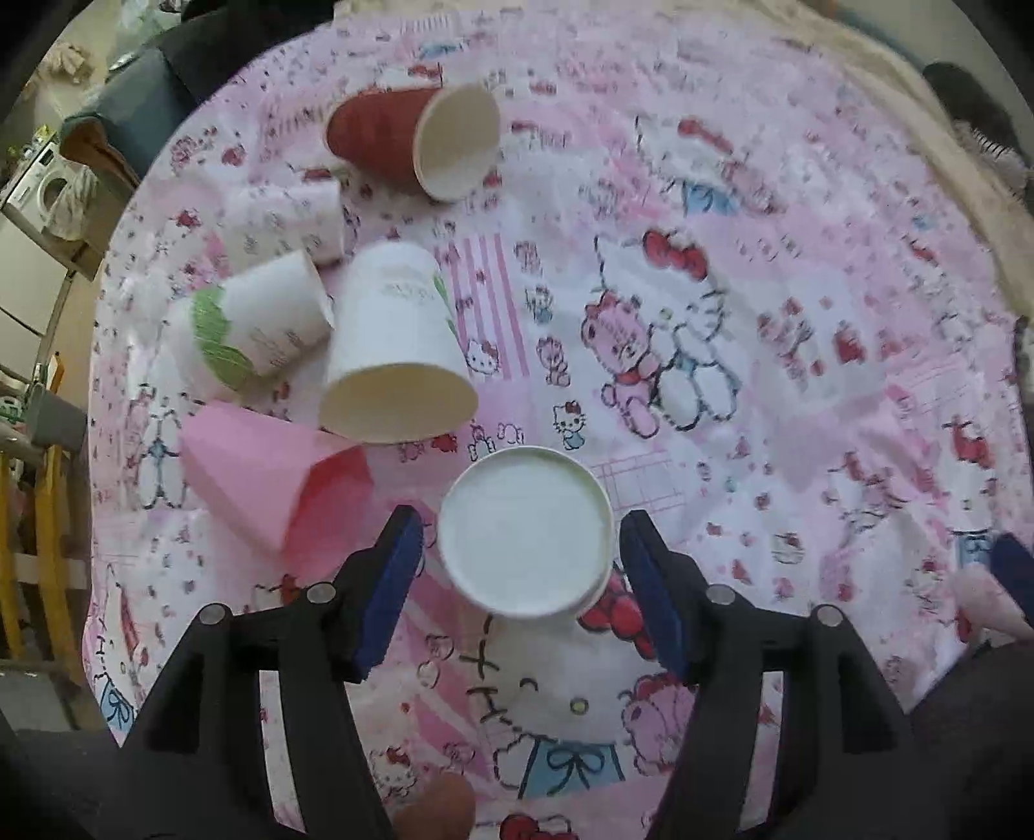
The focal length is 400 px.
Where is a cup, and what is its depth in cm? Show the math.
Position in the image: (525, 532)
Edge pixels: (435, 533), (616, 533)
Span in pixels = 616 - 435 = 181 px
Actual span: about 5.4 cm
Distance = focal length * actual span / span in pixels = 400 * 5.4 / 181 = 11.9 cm
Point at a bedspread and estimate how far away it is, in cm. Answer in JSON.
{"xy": [776, 401], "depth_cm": 19.9}
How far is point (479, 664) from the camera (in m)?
0.153
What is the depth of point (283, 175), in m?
0.251
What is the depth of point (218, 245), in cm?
22.8
